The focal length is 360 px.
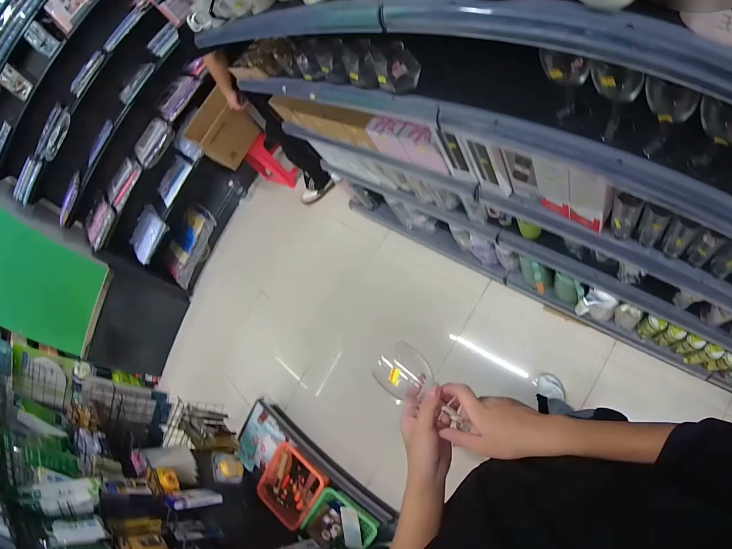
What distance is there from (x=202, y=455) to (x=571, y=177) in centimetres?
149.1

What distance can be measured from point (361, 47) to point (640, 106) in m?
0.553

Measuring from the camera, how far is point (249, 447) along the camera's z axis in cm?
160.1

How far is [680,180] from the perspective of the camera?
0.342m

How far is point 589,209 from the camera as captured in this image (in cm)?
59.0

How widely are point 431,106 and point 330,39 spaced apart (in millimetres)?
326

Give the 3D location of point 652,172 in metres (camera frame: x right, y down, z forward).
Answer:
(0.384, -0.137, 0.364)

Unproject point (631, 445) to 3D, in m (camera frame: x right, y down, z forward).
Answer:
(0.281, 0.205, 0.292)

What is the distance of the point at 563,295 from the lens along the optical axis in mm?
1132

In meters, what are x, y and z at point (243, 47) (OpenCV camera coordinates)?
(-0.497, -0.792, 1.078)

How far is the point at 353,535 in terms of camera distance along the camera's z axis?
47.20 inches

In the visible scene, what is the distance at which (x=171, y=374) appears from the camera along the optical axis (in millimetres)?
2348

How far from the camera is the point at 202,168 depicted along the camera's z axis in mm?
2322

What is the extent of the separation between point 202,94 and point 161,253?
1.093 m

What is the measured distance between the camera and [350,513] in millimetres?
1196

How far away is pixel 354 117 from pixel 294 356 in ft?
5.048

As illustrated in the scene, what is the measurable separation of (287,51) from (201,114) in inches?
50.23

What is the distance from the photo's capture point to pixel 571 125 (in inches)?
18.43
